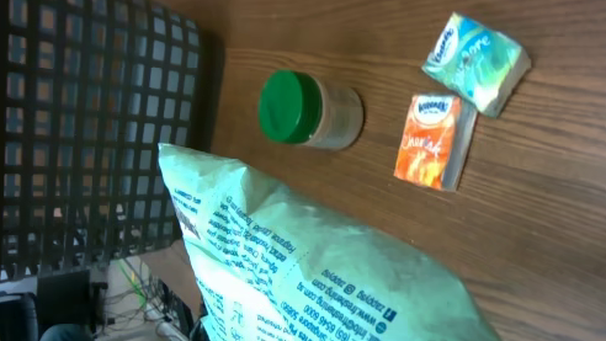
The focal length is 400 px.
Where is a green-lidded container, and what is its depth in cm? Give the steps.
Location: (309, 107)
Edges: (258, 102), (362, 119)
Span in the image = √((362 − 258)² + (119 − 102)²) = 105 px
Actual span ≈ 10.1 cm
Depth = focal length × actual span / span in the image = 400 × 10.1 / 105 = 38.5 cm
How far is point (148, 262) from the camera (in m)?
0.79
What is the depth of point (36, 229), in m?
0.47
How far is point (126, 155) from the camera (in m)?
0.52
